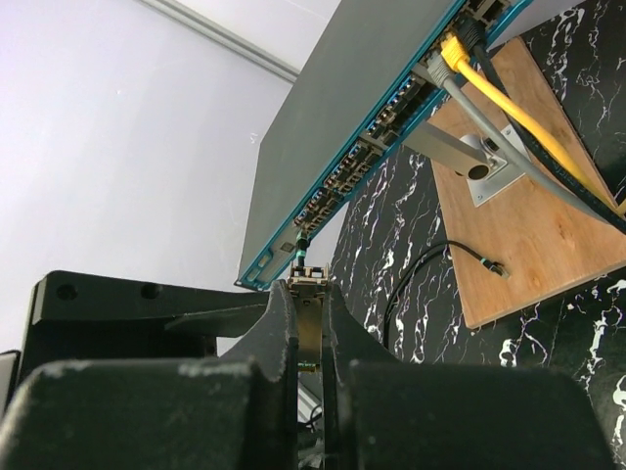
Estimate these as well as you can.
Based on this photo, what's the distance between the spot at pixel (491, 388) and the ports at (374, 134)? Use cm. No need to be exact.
approx. 29 cm

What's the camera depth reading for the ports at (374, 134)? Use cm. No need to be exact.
approx. 31 cm

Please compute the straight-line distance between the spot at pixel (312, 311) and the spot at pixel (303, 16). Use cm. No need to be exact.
approx. 78 cm

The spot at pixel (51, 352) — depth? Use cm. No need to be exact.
approx. 15 cm

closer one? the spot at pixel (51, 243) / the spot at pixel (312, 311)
the spot at pixel (312, 311)

